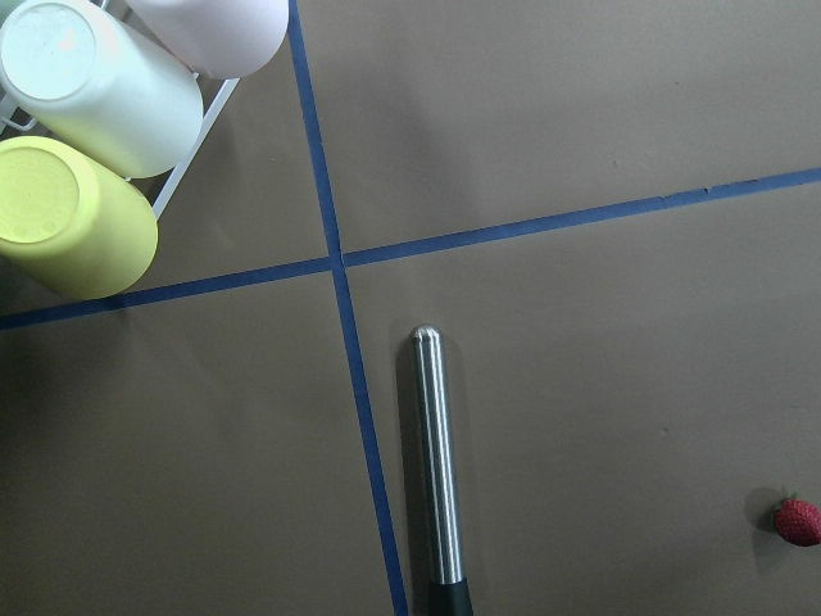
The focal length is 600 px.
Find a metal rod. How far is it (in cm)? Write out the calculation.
Pixel: (431, 381)
Edge pixels: (426, 326), (449, 582)
Span in pixels = sqrt((449 - 426)^2 + (582 - 326)^2) = 257 px
Real span: about 17.3 cm
Distance from the camera = focal length * real span / span in pixels = 600 * 17.3 / 257 = 40.4 cm
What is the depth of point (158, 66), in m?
0.30
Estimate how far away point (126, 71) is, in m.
0.27
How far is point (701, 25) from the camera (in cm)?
41.8
